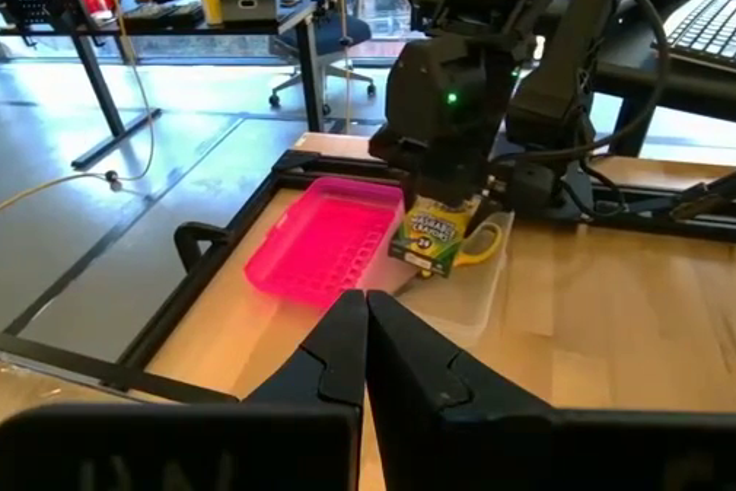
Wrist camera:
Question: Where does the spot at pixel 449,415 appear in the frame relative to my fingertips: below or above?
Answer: below

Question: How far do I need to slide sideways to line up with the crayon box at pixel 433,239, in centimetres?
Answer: 10.8cm right

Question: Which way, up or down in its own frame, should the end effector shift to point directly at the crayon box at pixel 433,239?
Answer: down

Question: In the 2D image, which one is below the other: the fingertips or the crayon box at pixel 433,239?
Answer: the fingertips

